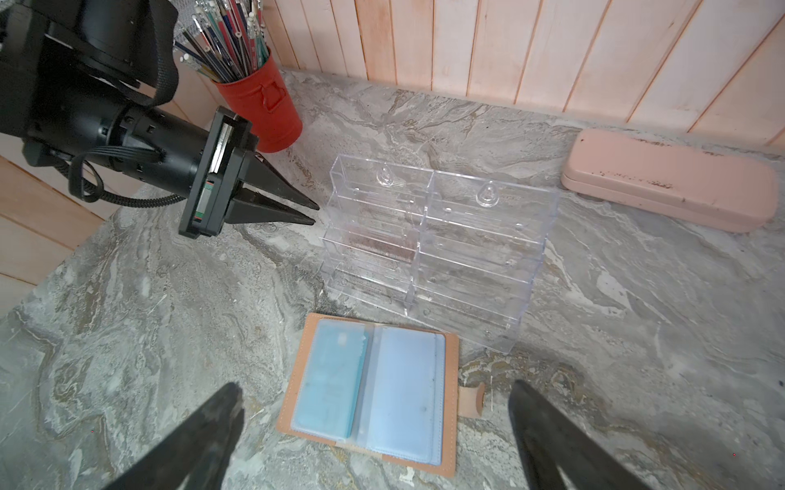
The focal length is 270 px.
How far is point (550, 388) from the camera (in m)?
0.235
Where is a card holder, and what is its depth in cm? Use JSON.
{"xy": [446, 395], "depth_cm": 24.5}
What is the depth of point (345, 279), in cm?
32.4
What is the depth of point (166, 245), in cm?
40.5
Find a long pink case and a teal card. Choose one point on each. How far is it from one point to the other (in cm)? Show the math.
Long pink case: pixel (670, 182), depth ~ 27.5 cm
Teal card: pixel (327, 377), depth ~ 26.2 cm
Gap in the image plane ~ 38.6 cm
Depth gap = 27.5 - 26.2 = 1.3 cm
Straight-line distance = sqrt(gap in the image plane**2 + depth gap**2) = sqrt(38.6**2 + 1.3**2) = 38.6 cm
